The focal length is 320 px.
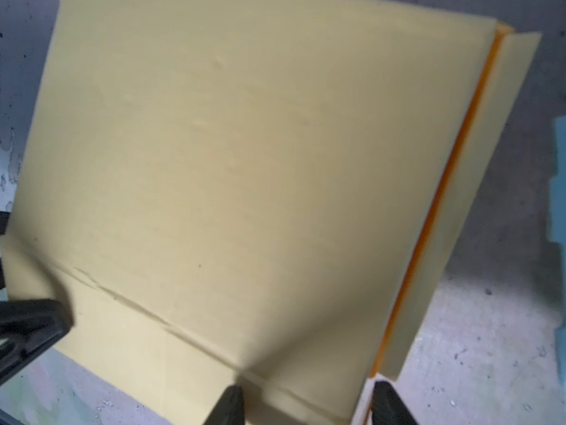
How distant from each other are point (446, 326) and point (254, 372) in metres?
0.087

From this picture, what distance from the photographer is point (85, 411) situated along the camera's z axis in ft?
0.868

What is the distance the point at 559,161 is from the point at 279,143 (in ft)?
0.273

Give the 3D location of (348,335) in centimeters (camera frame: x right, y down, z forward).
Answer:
(1.8, 3.0, 8.3)

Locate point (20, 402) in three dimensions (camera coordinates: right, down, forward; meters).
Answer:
(-0.240, 0.163, 0.308)

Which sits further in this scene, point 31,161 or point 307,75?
point 31,161

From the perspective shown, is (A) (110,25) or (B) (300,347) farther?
(A) (110,25)

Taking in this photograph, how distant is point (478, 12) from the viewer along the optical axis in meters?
0.109

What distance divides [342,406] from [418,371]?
0.074 m

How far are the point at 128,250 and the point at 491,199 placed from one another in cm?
13.2

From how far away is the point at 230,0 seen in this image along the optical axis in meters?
0.097

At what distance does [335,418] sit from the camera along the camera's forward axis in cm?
8.5

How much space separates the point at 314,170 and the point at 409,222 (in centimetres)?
2.8

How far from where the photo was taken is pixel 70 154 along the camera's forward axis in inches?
4.78

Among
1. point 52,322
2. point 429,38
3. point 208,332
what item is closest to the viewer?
point 429,38

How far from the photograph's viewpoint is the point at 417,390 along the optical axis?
0.142m

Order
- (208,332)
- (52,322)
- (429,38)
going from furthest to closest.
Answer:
1. (52,322)
2. (208,332)
3. (429,38)

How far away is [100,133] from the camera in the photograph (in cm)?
11.7

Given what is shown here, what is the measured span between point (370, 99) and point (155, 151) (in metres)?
0.070

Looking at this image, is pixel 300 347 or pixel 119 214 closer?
pixel 300 347

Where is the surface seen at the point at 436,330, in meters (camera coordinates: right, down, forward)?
(0.067, 0.048, 0.134)

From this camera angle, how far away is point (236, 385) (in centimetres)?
9.2

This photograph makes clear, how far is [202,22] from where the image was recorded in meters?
0.101
